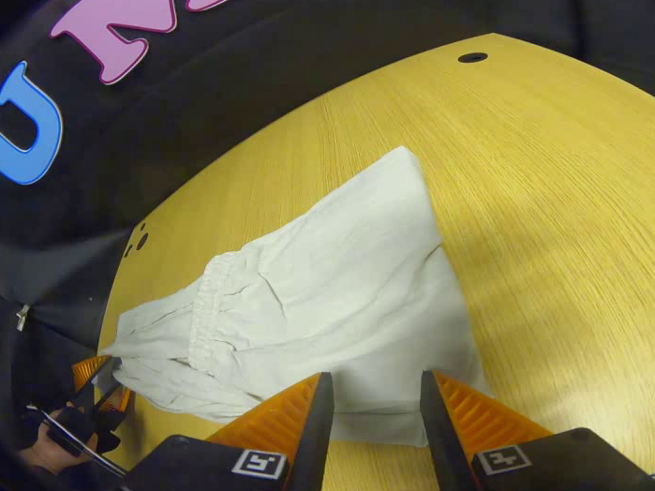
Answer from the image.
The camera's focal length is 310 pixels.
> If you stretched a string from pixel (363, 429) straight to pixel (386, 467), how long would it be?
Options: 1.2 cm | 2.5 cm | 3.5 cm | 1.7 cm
3.5 cm
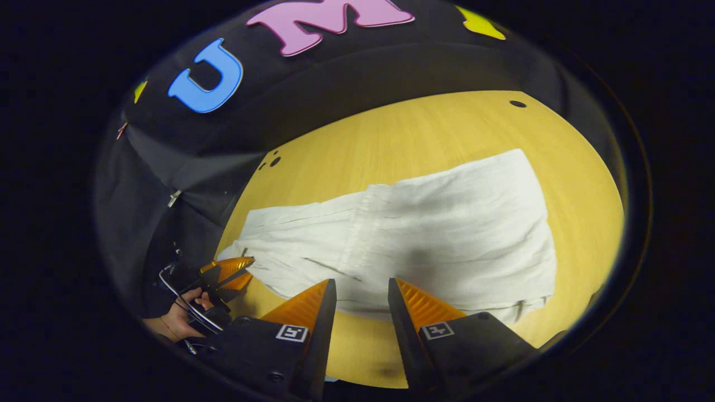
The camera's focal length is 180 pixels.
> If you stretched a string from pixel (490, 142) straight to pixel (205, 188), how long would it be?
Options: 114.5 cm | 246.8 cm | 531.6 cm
114.5 cm
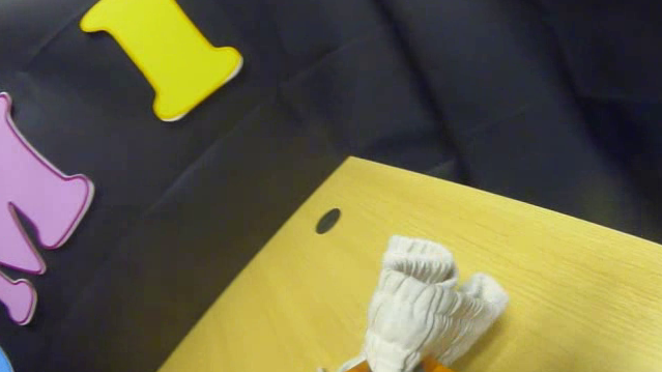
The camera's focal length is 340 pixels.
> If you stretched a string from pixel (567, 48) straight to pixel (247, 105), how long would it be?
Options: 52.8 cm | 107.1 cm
52.8 cm
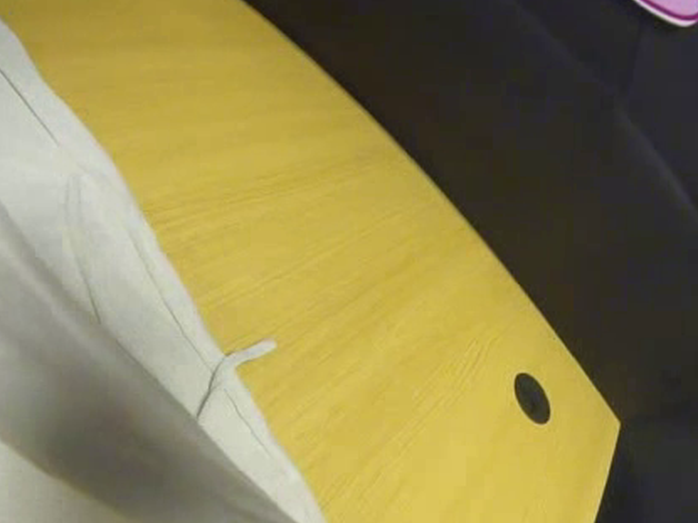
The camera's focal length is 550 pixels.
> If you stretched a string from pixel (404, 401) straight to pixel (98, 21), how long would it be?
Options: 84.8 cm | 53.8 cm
53.8 cm
